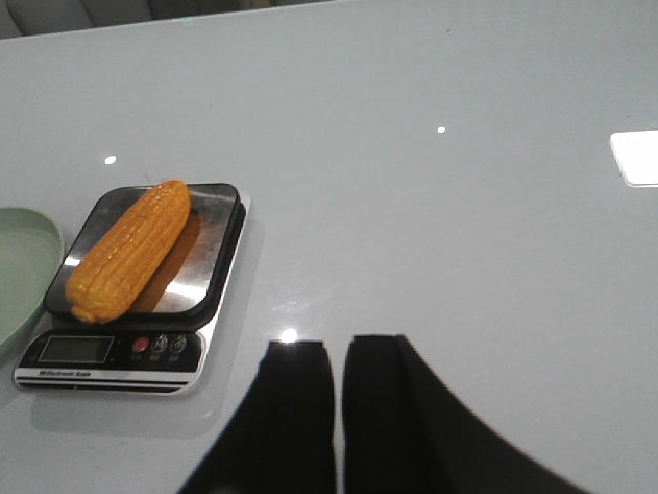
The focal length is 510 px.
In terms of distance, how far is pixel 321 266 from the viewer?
428 millimetres

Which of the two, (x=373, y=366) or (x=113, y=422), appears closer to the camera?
(x=373, y=366)

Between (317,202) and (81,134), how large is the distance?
339 mm

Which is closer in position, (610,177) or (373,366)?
(373,366)

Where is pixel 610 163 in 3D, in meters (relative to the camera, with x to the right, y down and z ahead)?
(0.246, -0.073, 0.453)

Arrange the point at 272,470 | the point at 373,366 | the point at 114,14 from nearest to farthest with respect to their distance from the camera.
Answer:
the point at 272,470
the point at 373,366
the point at 114,14

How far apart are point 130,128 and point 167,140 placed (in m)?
0.063

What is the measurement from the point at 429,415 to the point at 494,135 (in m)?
0.466

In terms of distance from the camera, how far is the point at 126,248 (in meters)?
0.370

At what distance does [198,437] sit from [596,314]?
285 mm

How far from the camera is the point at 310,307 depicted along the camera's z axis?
1.320ft

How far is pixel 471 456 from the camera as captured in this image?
0.071 m

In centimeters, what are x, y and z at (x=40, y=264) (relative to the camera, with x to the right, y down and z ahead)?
(-26.4, 1.6, 47.2)

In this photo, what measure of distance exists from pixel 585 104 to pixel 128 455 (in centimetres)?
50.5

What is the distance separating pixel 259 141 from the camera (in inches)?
21.98

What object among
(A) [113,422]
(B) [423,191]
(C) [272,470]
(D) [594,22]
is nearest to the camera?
(C) [272,470]

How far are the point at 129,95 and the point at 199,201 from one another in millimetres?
311

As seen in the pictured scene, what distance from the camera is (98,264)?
0.361 meters

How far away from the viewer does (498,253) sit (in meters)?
0.409

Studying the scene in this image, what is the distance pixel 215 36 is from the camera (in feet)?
2.465

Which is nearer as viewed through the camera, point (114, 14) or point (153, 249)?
point (153, 249)

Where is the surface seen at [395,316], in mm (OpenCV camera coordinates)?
(50, 52, 385)

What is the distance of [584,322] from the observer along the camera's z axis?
359 mm
